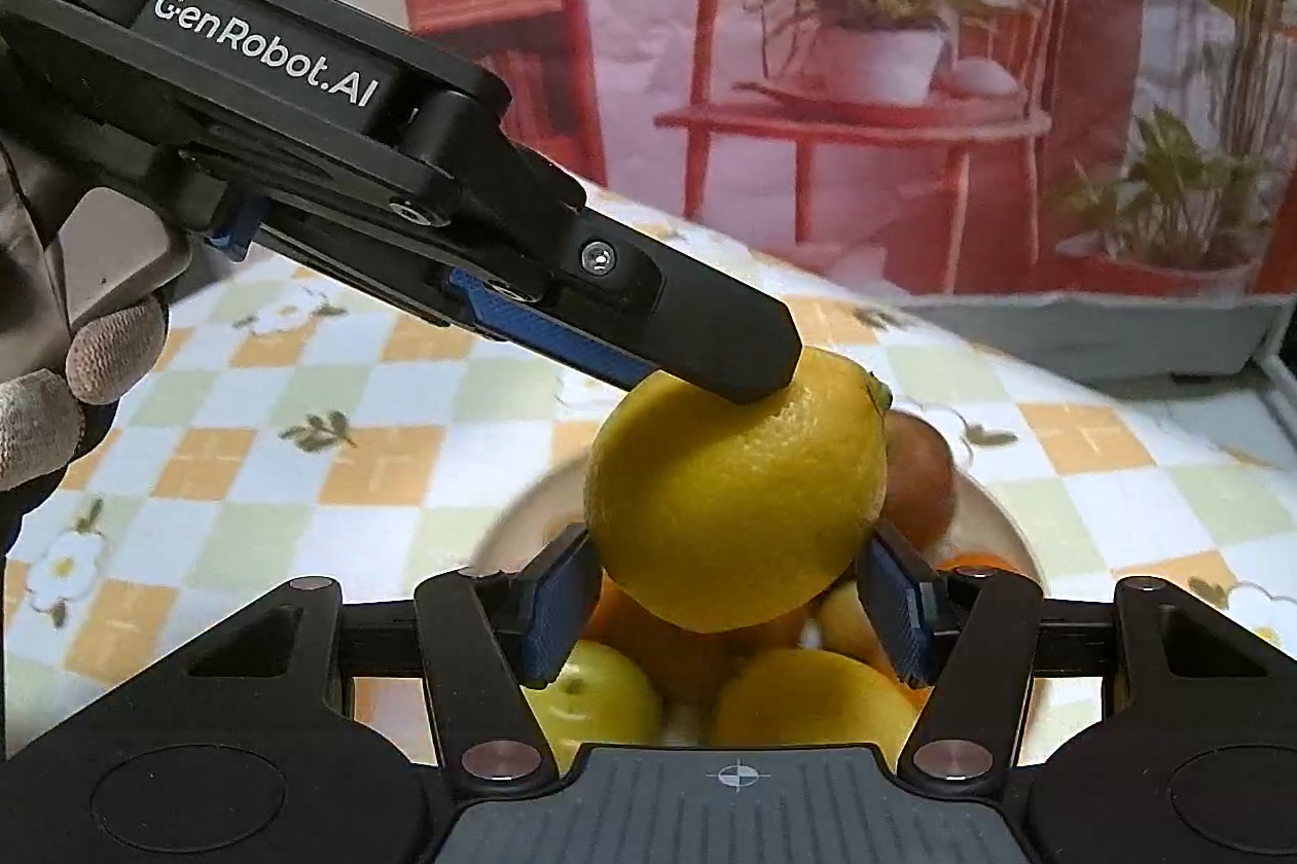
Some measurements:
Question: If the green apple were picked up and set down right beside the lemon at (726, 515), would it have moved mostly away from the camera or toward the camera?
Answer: Toward the camera.

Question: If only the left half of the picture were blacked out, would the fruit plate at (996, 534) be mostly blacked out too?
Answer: No.

